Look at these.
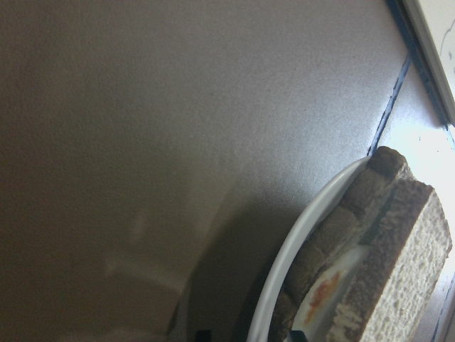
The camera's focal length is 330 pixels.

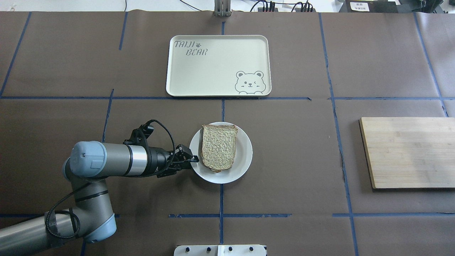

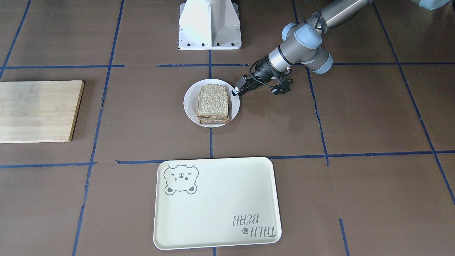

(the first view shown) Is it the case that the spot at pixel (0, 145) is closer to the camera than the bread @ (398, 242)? yes
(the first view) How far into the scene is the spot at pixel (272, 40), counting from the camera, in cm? 17.0
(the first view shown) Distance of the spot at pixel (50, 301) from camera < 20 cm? yes
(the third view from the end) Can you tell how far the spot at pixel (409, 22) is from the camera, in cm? 25.7
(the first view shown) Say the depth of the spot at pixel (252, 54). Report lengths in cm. 16.3
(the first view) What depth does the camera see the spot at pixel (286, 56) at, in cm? 17.8
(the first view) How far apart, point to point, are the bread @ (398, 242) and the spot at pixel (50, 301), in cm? 15.5
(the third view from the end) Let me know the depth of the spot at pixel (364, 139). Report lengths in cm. 24.8
